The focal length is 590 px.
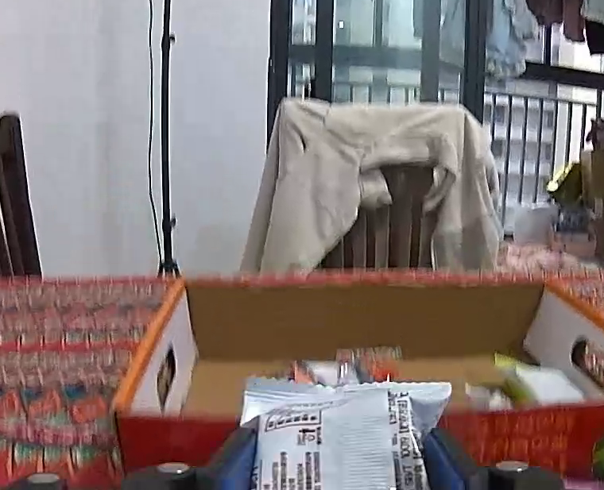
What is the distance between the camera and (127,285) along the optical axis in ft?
2.38

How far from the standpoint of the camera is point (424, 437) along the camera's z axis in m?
0.14

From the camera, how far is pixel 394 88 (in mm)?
2207

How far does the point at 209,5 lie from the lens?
1.86 m

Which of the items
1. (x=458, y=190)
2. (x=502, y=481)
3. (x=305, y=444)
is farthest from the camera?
(x=458, y=190)

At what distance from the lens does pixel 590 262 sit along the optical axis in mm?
3624

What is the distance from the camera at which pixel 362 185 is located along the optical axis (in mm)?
1316

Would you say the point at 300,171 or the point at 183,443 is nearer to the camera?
the point at 183,443

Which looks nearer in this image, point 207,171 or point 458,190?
point 458,190

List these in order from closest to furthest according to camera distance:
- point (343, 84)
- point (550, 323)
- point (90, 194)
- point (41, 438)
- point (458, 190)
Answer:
point (41, 438)
point (550, 323)
point (458, 190)
point (90, 194)
point (343, 84)

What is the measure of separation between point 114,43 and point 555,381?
5.985 ft

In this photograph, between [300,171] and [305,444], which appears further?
[300,171]

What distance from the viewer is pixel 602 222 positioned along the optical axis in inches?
146.13

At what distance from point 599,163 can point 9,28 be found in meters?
3.79

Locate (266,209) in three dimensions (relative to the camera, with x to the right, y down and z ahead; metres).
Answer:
(-0.080, -0.081, 1.344)

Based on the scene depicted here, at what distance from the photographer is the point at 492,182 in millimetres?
1291

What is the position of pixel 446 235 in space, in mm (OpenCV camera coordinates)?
(323, -24, 1312)

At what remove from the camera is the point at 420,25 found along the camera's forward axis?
216.2cm

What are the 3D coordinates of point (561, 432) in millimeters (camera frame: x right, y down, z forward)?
(141, 101, 291)

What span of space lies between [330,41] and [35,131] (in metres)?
1.12

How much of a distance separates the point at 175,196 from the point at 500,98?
276.4cm

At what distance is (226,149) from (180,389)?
1617 mm

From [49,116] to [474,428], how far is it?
1465mm
